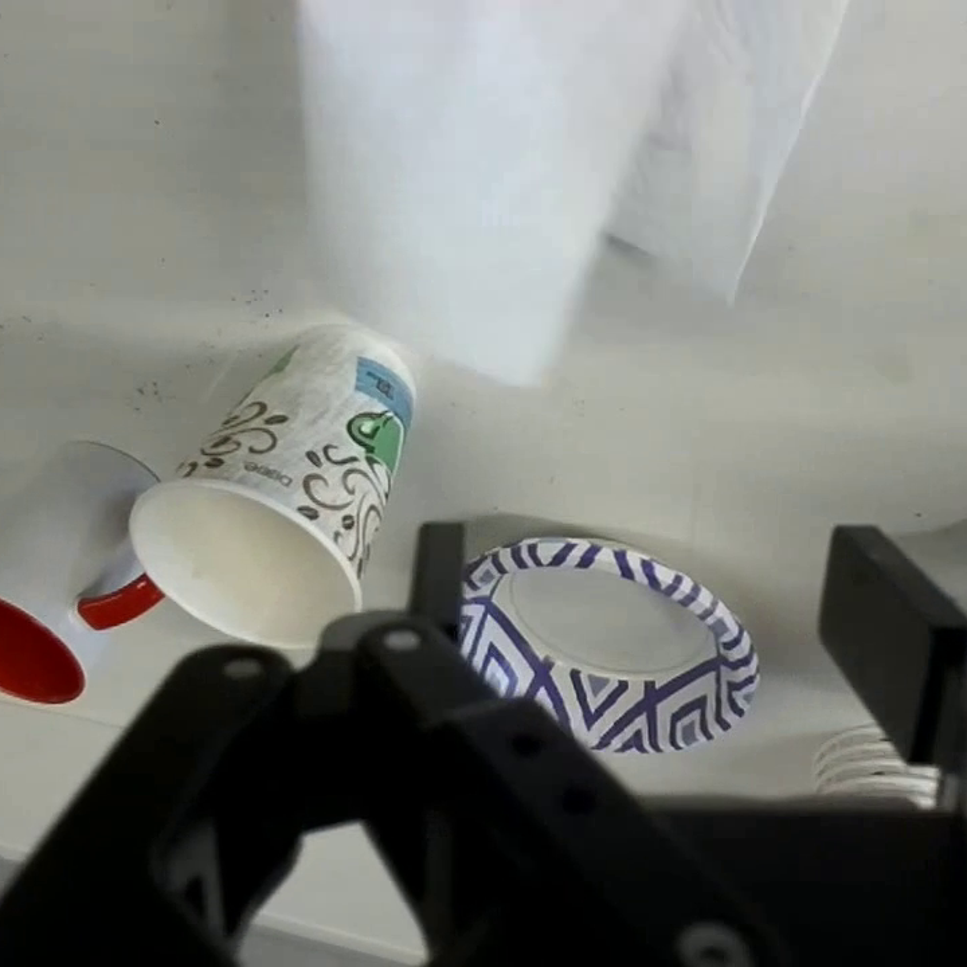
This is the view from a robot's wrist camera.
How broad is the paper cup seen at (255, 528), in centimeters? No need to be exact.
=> 7 cm
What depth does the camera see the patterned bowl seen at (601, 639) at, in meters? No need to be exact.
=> 0.50 m
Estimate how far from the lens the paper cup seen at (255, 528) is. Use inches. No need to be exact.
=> 15 in
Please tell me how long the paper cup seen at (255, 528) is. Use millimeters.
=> 126 mm
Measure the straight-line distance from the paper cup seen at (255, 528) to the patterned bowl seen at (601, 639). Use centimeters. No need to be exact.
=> 21 cm
